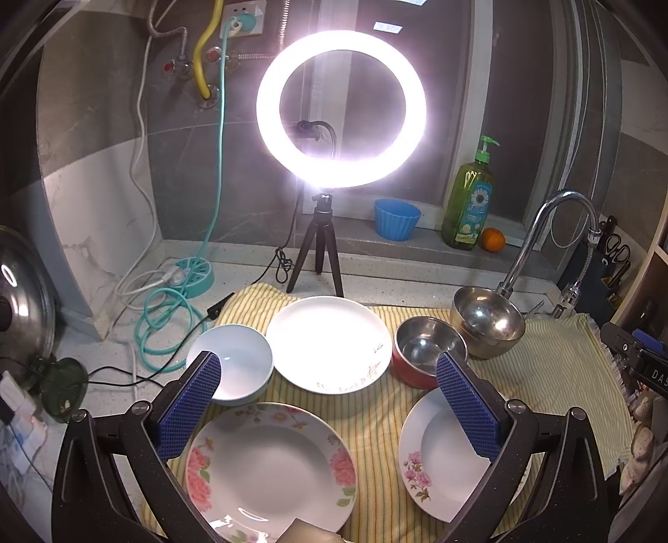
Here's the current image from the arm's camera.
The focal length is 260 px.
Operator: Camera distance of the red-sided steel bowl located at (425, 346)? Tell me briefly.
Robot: About 36.2 centimeters from the camera.
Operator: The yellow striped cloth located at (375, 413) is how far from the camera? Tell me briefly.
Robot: About 29.4 centimeters.
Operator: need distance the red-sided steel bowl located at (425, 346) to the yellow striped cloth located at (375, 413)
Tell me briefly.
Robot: Best guess: 13.0 centimeters.
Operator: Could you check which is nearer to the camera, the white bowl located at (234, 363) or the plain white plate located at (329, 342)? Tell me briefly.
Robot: The white bowl, it seems.
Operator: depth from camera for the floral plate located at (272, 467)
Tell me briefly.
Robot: Looks like 22.5 centimeters.
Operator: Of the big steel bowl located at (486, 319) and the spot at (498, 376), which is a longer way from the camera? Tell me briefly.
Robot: the big steel bowl located at (486, 319)
